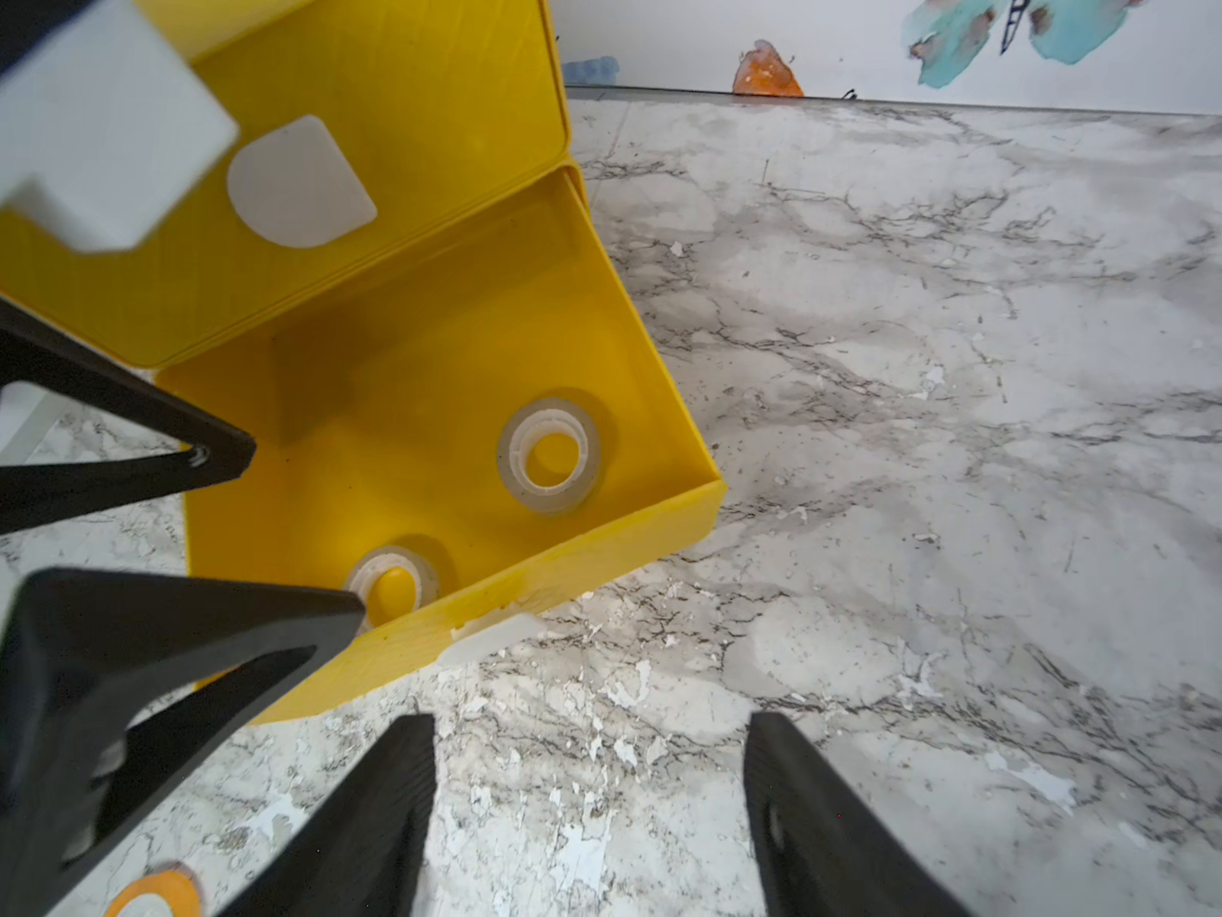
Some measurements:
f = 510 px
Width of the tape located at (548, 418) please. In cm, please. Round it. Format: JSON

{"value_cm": 4}

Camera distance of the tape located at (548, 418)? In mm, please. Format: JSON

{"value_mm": 227}

